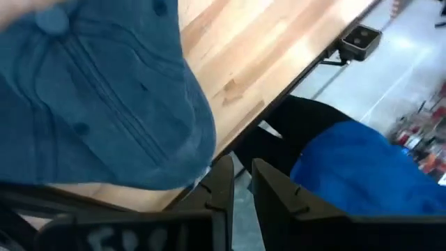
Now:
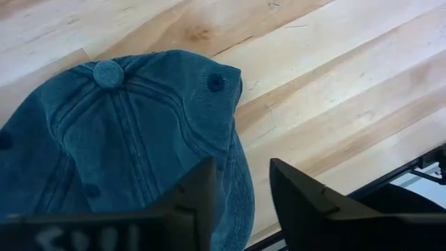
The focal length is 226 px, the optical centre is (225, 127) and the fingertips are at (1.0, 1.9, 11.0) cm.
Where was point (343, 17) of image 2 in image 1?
out of view
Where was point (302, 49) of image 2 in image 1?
out of view
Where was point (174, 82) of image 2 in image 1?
[118, 17]
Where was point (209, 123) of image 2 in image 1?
[164, 45]
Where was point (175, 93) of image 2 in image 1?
[123, 28]
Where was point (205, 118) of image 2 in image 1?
[160, 40]
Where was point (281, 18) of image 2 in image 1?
out of view
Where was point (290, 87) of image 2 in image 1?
[218, 5]
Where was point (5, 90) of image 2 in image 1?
out of view
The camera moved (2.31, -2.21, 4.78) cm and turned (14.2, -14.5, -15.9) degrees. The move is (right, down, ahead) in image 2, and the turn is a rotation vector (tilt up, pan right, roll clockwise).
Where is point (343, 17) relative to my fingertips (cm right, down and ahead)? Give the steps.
In image 1: out of view, so can't triangulate
Estimated depth ~ 20.6 cm
Right of the camera ~ 10.9 cm
Down from the camera ~ -10.2 cm
From the fingertips = (right, down, depth) - fingertips = (10.9, -10.2, 20.6) - (1.0, 1.9, 11.0) = (9.9, -12.1, 9.6) cm
Would the fingertips close on that exact spot? no
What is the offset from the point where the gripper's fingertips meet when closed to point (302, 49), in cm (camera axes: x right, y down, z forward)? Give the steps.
In image 1: out of view, so can't triangulate
Estimated depth ~ 21.2 cm
Right of the camera = (x - centre x) * depth / focal length = (302 - 225) * 21.2 / 226 = 7.2 cm
Down from the camera = (y - centre y) * depth / focal length = (49 - 127) * 21.2 / 226 = -7.3 cm
From the fingertips = (right, down, depth) - fingertips = (7.2, -7.3, 21.2) - (1.0, 1.9, 11.0) = (6.2, -9.2, 10.2) cm
Would the fingertips close on that exact spot? no
